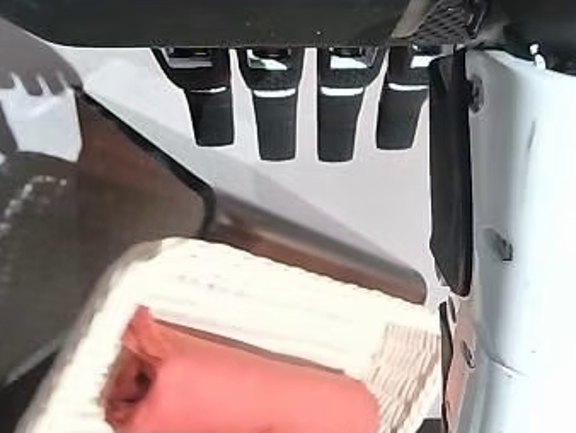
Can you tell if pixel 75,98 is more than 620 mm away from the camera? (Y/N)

N

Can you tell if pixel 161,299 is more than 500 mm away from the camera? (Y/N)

N

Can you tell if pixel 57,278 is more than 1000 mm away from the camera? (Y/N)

N

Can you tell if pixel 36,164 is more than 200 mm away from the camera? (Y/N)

Y

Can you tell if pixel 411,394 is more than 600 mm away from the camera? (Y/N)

N

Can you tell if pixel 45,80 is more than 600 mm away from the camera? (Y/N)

N

